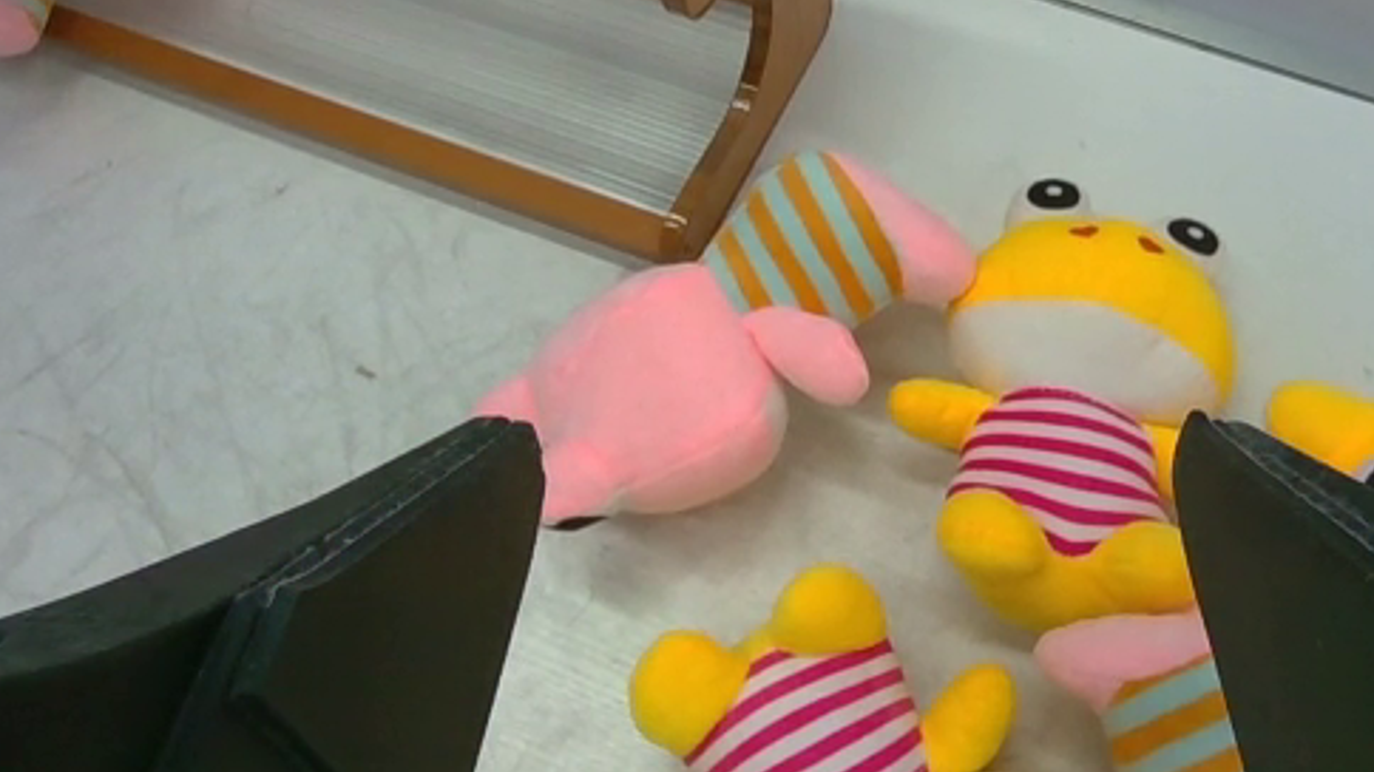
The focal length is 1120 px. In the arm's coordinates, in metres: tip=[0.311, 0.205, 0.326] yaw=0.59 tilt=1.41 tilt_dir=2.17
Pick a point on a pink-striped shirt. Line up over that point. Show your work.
Pink-striped shirt: pixel (816, 750)
Where the gripper would land: (858, 741)
Error right in the picture ≈ -0.013 m
Error up in the picture ≈ -0.003 m
Picture right, in the arm's axes = (cos(yaw), sin(yaw)) = (cos(0.59), sin(0.59)) = (0.831, 0.556)
Picture up, in the arm's axes = (-sin(yaw), cos(yaw)) = (-0.556, 0.831)
Move = error right × picture right + error up × picture up = -0.013 × (0.831, 0.556) + (-0.003) × (-0.556, 0.831) = (-0.009, -0.010) m
Target = tip + move = (0.311, 0.205) + (-0.009, -0.010) = (0.302, 0.195) m
Distance to move = √((-0.009)² + (-0.010)²) = 0.013 m
Already lined up (within 0.02 m)? 0.013 < 0.02, so yes
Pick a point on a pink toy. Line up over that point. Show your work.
Pink toy: pixel (651, 395)
Where the gripper would land: (858, 741)
Error right in the picture ≈ -0.077 m
Error up in the picture ≈ 0.119 m
Picture right, in the arm's axes = (cos(yaw), sin(yaw)) = (cos(0.59), sin(0.59)) = (0.831, 0.556)
Picture up, in the arm's axes = (-sin(yaw), cos(yaw)) = (-0.556, 0.831)
Move = error right × picture right + error up × picture up = -0.077 × (0.831, 0.556) + 0.119 × (-0.556, 0.831) = (-0.130, 0.056) m
Target = tip + move = (0.311, 0.205) + (-0.130, 0.056) = (0.181, 0.261) m
Distance to move = √((-0.130)² + 0.056²) = 0.142 m
Already lined up (within 0.02 m)? 0.142 ≥ 0.02, so no
